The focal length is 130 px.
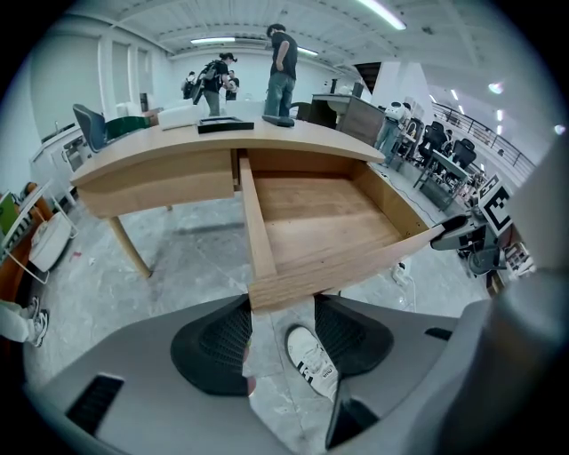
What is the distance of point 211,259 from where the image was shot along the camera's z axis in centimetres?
50.1

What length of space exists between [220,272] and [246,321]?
0.457 meters

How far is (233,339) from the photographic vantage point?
0.066 m

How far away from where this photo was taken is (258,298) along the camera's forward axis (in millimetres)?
77

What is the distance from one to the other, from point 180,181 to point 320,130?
469mm

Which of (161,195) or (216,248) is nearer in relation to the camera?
(161,195)

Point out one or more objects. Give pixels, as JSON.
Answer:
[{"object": "person", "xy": [283, 63]}, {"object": "coffee table", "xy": [160, 169]}]

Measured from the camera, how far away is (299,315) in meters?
0.415

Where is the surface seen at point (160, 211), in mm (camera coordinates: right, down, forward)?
(-721, -103, 628)

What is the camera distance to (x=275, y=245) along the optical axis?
15.3 centimetres

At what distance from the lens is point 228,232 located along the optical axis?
1.992 ft

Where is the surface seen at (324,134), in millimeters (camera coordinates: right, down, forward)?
(120, -273, 334)

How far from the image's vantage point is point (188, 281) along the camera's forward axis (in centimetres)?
42.5

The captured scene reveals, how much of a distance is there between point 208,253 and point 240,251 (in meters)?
0.137

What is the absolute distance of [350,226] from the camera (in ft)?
0.631

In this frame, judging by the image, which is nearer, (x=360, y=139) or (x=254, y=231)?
(x=254, y=231)

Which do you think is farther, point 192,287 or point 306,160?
point 192,287

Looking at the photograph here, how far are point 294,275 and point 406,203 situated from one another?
0.244 meters
